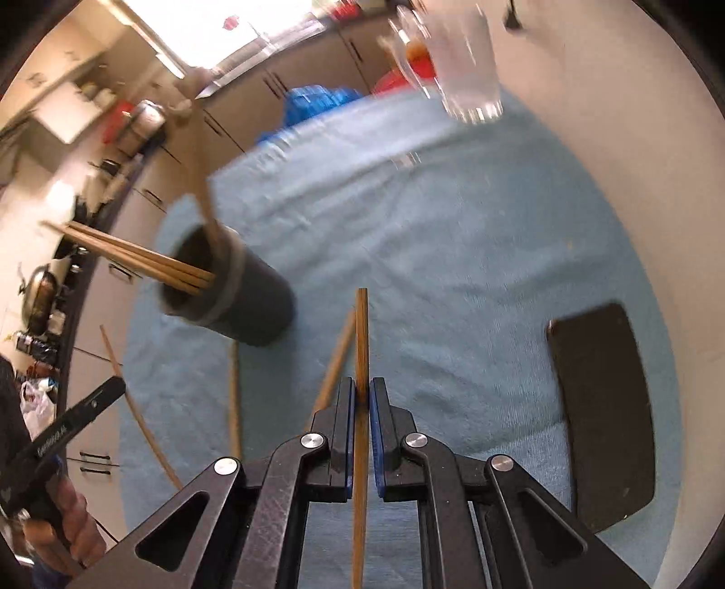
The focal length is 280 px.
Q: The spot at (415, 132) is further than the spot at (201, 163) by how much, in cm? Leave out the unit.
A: 16.3
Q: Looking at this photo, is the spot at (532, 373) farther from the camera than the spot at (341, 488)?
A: yes
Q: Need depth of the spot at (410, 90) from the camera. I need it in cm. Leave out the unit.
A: 34.3
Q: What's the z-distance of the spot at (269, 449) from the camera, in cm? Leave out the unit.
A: 21.3
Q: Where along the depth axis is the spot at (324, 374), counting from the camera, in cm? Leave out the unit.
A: 22.1
